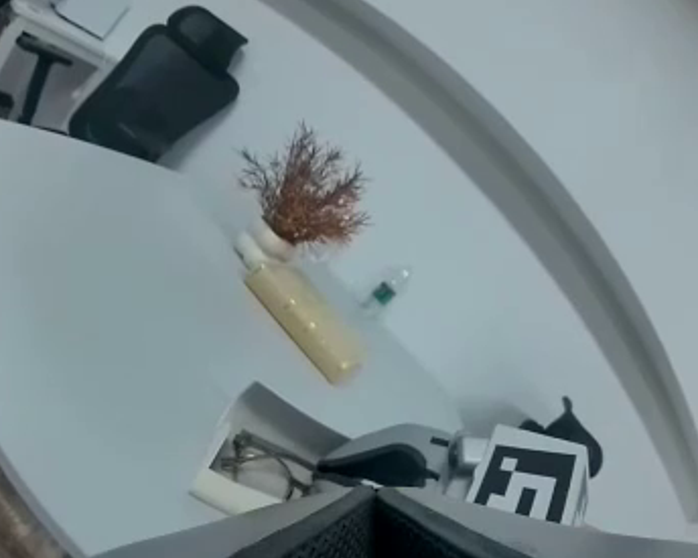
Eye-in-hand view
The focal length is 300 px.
From where the picture was taken, the spot at (583, 321) is about 0.949 m away.
Between the spot at (386, 502) and the spot at (228, 153), the lens is nearest to the spot at (386, 502).
The image puts the spot at (238, 386) at a depth of 0.292 m.
Behind the spot at (128, 496), at a greater camera distance, sits the spot at (429, 368), by 0.911 m.
The spot at (510, 467) is at a depth of 0.140 m.
